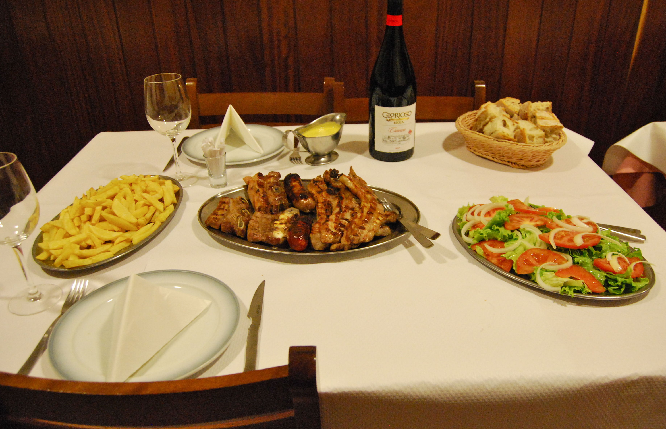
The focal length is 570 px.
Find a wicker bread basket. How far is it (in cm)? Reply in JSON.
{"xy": [505, 146], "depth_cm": 114.1}
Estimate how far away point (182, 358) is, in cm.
70.3
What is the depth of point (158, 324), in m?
0.719
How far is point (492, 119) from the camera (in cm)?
120.3
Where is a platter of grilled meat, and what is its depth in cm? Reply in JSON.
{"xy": [305, 214], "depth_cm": 99.1}
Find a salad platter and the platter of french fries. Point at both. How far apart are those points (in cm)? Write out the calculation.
Salad platter: at (545, 247), depth ≈ 84.1 cm
Platter of french fries: at (107, 222), depth ≈ 92.5 cm
Difference in the image plane ≈ 67.6 cm
Depth difference = 92.5 - 84.1 = 8.4 cm
Total distance = √(difference in the image plane² + depth difference²) = √(67.6² + 8.4²) = 68.1 cm
